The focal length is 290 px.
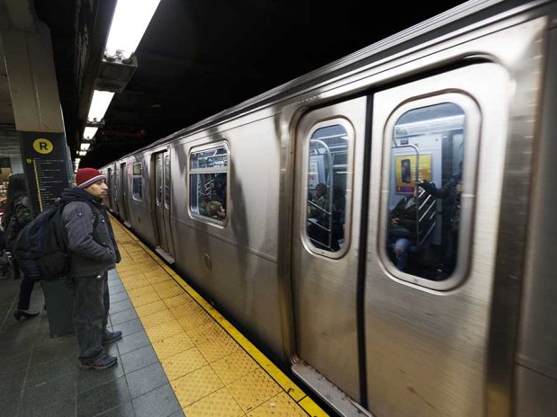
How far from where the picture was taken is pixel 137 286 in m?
4.62

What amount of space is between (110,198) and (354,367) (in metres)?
14.9

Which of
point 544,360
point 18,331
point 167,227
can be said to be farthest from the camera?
point 167,227

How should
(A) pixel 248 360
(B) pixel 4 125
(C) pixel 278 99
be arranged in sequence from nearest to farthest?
(C) pixel 278 99
(A) pixel 248 360
(B) pixel 4 125

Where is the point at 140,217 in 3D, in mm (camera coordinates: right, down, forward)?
(-3545, 221, 7658)

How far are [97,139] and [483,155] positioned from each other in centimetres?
1467

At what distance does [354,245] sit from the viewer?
1.73 m

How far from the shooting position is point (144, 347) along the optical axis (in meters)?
3.06

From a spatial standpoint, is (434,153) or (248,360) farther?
(248,360)

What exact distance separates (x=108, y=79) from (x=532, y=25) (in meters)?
3.99

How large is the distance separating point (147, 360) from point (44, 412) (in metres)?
0.76

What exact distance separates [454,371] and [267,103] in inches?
83.8

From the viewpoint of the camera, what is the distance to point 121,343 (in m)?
3.15

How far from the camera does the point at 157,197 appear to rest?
609 cm

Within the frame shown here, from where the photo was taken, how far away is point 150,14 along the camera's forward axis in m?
2.29

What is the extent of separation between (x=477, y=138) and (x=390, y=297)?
0.89 m

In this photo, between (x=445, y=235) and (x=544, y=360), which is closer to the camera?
(x=544, y=360)

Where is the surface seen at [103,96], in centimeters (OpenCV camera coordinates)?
(-263, -169, 449)

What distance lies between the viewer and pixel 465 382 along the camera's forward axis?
127 centimetres

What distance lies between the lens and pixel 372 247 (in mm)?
1638

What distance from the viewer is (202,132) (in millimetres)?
3605

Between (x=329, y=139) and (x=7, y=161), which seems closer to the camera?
(x=329, y=139)

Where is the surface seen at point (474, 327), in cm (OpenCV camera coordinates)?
(84, 51, 120)
